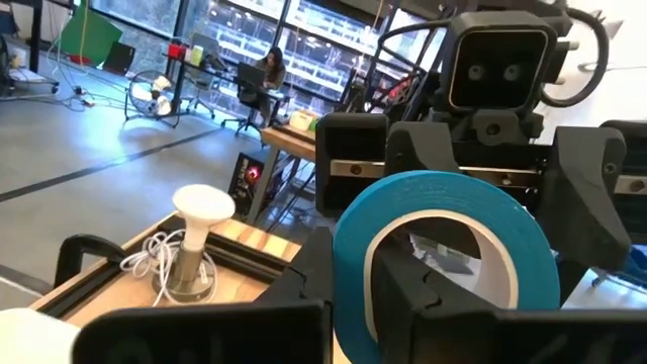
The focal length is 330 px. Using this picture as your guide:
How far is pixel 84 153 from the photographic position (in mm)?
2565

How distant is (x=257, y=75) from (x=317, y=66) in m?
0.97

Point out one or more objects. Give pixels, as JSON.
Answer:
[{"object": "blue tape roll", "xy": [444, 248]}]

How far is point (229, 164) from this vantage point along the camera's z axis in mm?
3468

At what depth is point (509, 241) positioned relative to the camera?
86mm

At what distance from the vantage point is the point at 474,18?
0.560 feet

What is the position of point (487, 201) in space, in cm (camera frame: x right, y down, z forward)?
(4.3, 0.4, 8.6)

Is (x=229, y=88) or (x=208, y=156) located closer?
(x=208, y=156)

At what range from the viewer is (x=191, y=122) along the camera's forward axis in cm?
429.7

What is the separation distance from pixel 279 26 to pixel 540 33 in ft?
15.02

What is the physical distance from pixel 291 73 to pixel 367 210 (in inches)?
176.80

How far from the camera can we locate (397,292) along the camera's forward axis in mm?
68

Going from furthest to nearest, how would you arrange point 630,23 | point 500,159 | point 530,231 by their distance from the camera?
point 630,23 → point 500,159 → point 530,231

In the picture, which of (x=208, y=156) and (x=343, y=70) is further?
(x=343, y=70)

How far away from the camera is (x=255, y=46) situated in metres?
4.28

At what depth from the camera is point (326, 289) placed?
6.6cm

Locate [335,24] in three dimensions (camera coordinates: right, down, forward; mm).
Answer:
(122, -2055, 4181)

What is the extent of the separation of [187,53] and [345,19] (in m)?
1.97
